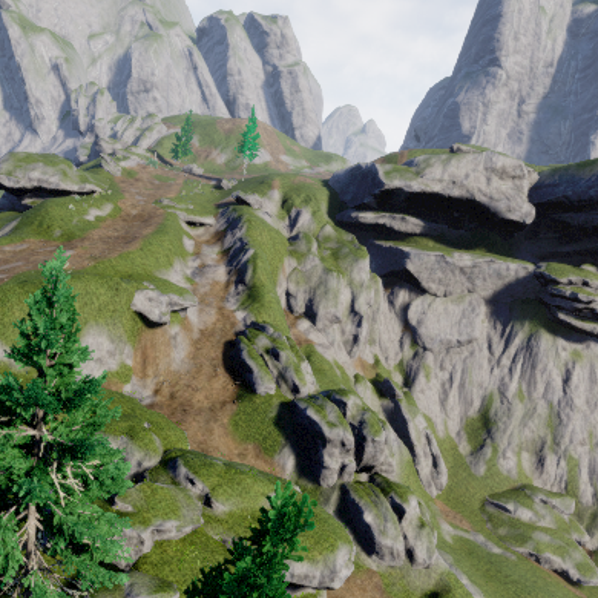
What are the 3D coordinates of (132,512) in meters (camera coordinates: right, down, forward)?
(-6.76, 8.67, 18.71)

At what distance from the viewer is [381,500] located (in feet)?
109

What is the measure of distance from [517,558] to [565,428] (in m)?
19.4

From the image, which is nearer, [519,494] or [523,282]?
[519,494]

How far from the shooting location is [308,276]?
61.5 meters

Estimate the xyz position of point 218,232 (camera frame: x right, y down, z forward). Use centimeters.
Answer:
(-1039, -833, 6129)

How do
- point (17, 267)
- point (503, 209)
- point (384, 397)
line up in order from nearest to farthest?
point (17, 267), point (384, 397), point (503, 209)

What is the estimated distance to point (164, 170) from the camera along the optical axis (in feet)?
254

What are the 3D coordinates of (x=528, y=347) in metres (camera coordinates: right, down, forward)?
(28.60, 6.36, 67.52)

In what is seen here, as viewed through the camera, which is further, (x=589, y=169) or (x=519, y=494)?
(x=589, y=169)

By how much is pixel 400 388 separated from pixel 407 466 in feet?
41.0

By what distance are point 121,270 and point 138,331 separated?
7.37 metres

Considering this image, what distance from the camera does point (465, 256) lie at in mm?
68257

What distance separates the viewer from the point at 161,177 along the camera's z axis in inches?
2896

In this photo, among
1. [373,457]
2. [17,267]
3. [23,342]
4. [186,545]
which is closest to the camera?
[23,342]

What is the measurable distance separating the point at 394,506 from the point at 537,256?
5334 centimetres

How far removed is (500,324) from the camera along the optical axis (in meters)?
69.0

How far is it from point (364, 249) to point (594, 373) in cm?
3274

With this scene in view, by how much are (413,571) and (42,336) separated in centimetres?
2970

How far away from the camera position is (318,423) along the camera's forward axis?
34880 mm

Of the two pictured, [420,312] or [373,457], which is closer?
[373,457]

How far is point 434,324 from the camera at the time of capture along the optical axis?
220ft

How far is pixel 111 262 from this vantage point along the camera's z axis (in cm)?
4309
